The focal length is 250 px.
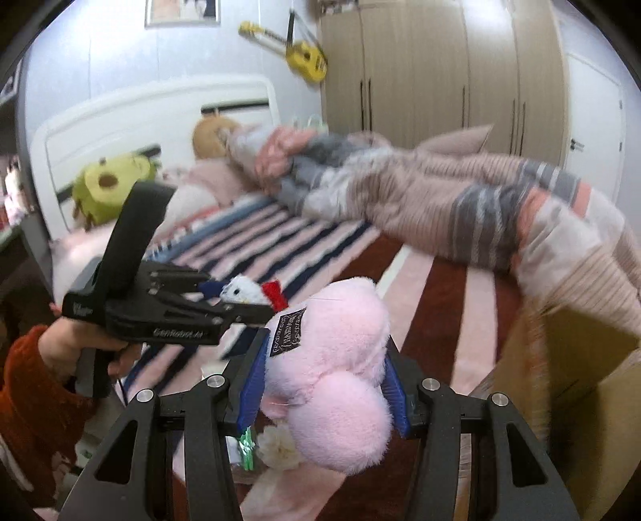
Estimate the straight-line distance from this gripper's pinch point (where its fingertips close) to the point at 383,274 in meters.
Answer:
0.336

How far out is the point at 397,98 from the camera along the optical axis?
1.557 metres

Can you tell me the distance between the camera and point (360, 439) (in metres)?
0.068

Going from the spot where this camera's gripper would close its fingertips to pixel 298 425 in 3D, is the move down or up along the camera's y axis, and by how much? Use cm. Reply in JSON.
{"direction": "down", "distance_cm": 2.0}

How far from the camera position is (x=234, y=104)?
3.641 ft

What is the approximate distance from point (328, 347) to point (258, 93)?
65.56 inches

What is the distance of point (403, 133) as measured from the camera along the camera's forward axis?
171.4cm

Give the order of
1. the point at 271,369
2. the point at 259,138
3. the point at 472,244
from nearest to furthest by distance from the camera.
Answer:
the point at 271,369 → the point at 472,244 → the point at 259,138

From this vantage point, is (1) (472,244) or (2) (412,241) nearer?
(1) (472,244)

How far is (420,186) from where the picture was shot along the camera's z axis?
1.678 ft

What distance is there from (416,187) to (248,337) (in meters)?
0.475

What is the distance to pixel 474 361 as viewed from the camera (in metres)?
0.263

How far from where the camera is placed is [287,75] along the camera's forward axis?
145.7 centimetres

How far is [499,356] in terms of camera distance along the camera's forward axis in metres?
0.260

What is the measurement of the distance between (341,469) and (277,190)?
801mm

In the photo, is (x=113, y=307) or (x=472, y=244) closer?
(x=113, y=307)

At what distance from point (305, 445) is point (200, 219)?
2.578 ft

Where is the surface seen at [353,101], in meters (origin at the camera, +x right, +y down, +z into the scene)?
(0.297, -1.497, 1.756)

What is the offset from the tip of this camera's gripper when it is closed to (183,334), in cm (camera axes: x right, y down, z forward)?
(-8.9, 0.3, 0.9)

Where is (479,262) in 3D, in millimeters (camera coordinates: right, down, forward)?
(331, -22, 434)

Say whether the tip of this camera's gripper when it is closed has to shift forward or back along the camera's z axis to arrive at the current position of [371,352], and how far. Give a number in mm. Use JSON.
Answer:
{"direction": "back", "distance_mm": 39}

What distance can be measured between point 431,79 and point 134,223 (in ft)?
6.937

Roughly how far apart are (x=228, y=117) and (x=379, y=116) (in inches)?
50.85

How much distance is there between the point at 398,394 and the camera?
0.074 metres

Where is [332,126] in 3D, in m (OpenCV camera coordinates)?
(0.120, -1.368, 2.004)

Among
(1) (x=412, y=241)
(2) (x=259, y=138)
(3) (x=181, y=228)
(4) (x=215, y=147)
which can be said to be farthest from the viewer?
(4) (x=215, y=147)

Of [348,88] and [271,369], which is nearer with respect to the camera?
[271,369]
